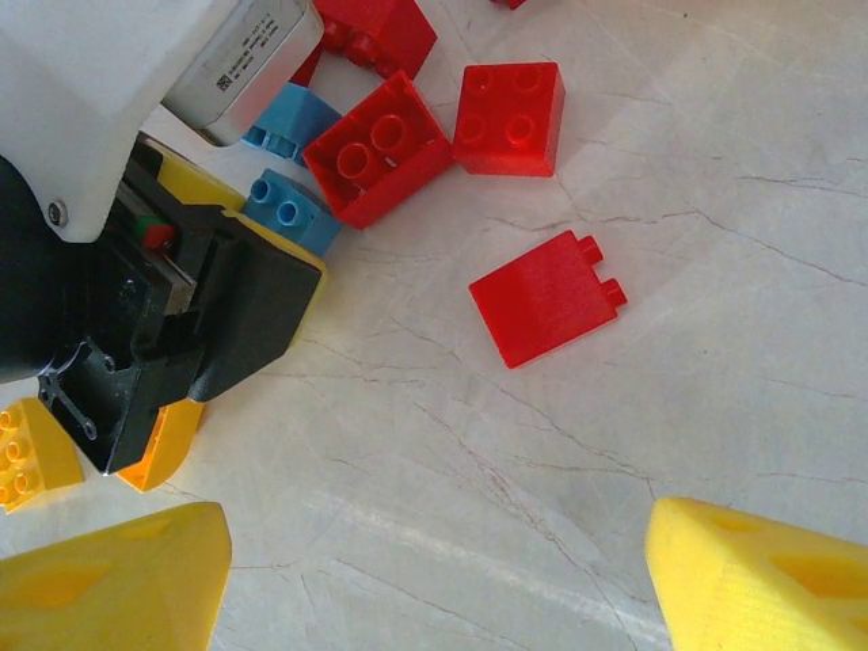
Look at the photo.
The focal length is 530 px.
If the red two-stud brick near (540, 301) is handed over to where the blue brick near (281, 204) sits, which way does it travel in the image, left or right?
left
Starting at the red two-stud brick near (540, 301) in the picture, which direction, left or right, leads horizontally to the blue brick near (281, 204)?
left
